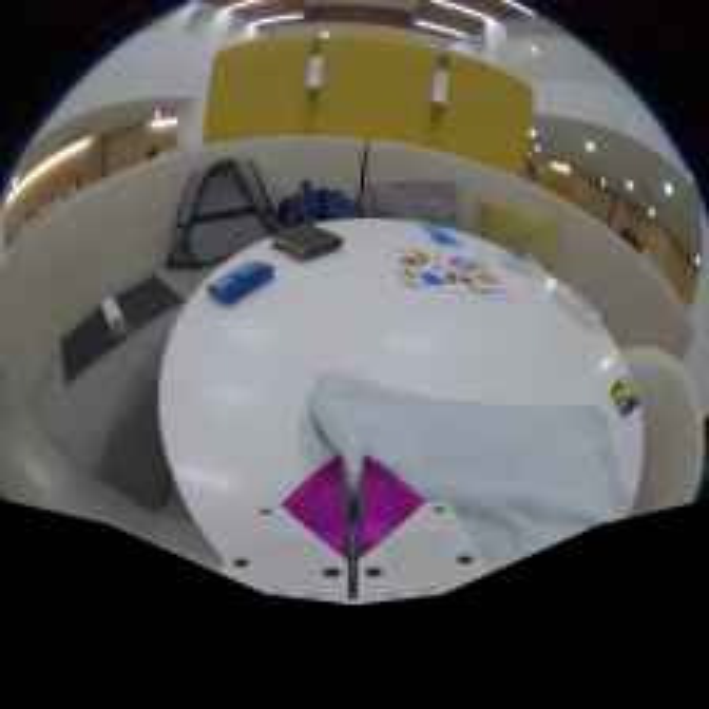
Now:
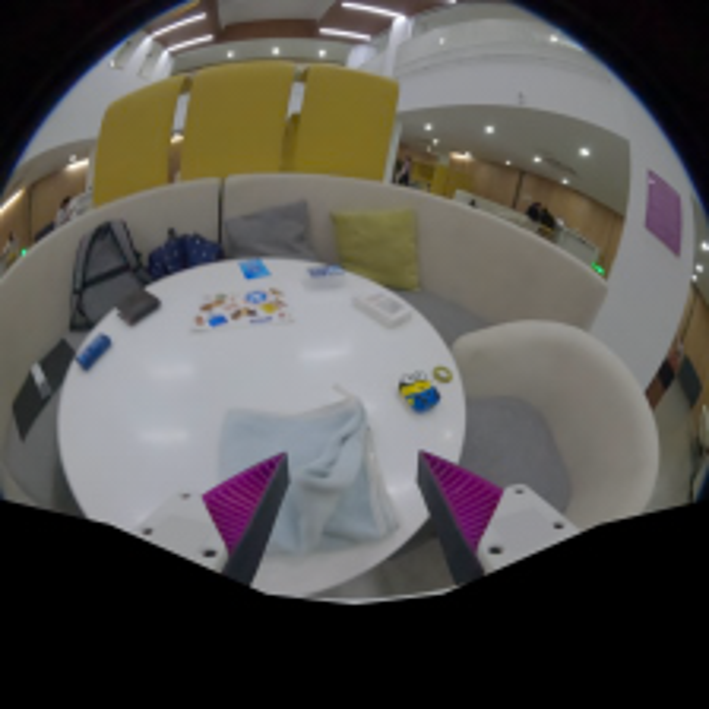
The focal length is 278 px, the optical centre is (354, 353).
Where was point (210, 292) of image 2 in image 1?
[403, 247]
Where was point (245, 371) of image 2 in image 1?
[494, 345]
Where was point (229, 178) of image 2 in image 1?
[374, 142]
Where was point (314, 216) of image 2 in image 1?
[462, 199]
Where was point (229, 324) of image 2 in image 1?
[446, 286]
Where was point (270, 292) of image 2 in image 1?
[475, 264]
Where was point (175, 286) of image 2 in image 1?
[351, 231]
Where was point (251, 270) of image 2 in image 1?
[438, 235]
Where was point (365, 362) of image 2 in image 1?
[585, 359]
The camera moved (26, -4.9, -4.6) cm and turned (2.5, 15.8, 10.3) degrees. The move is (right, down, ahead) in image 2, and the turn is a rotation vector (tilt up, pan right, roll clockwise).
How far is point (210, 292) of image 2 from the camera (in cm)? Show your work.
Same point in image 1: (403, 247)
Lens distortion: too large to triangulate
Estimated depth ≈ 59.5 cm
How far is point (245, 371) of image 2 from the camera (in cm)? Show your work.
Same point in image 1: (494, 345)
Lens distortion: too large to triangulate
Estimated depth ≈ 42.2 cm
